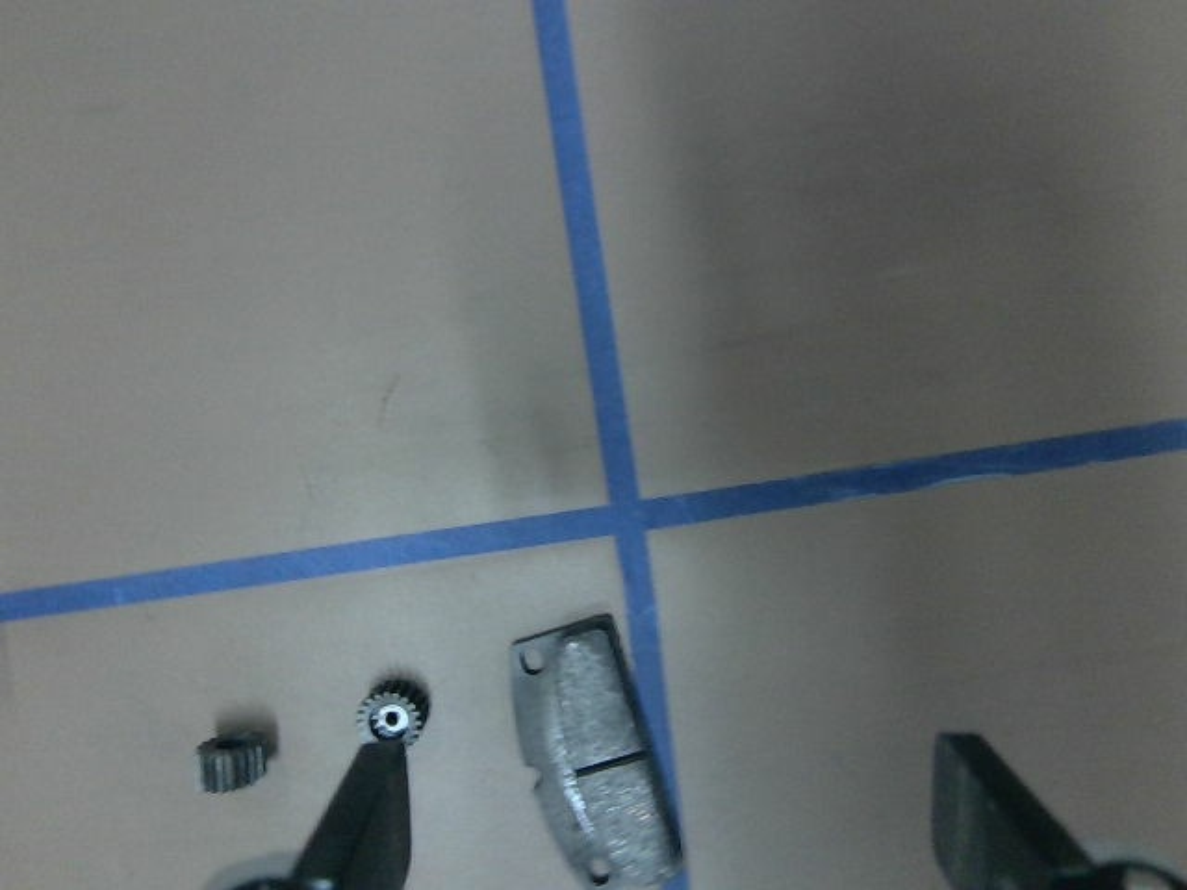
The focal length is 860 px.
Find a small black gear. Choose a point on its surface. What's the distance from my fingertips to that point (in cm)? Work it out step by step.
Where the fingertips would meet: pixel (665, 756), depth ≈ 16.0 cm
Small black gear: pixel (232, 761), depth ≈ 27.3 cm
Ahead = object depth - fingertip depth = 27.3 - 16.0 = 11.3 cm
Right of the fingertips ≈ -12.9 cm
Down from the fingertips ≈ 4.2 cm
Total distance = √(ahead² + right² + down²) = √(11.3² + (-12.9)² + 4.2²) = 17.7 cm
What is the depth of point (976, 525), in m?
0.275
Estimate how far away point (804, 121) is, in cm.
26.4
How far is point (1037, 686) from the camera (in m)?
0.280
